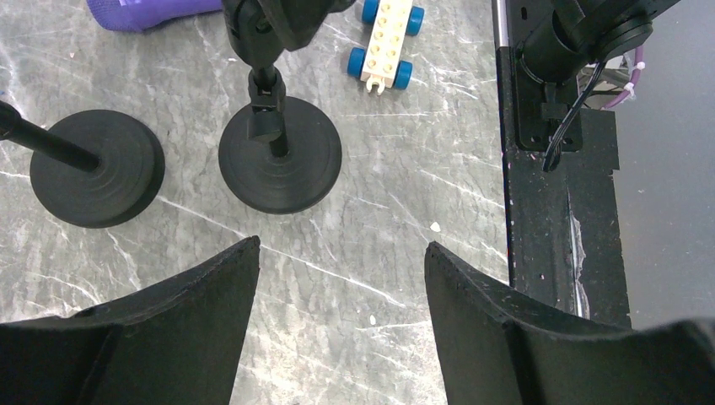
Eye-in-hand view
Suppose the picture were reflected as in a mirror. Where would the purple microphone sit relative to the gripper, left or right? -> right
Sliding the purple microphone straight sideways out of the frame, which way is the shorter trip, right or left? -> left
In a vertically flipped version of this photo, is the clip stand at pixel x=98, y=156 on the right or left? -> left
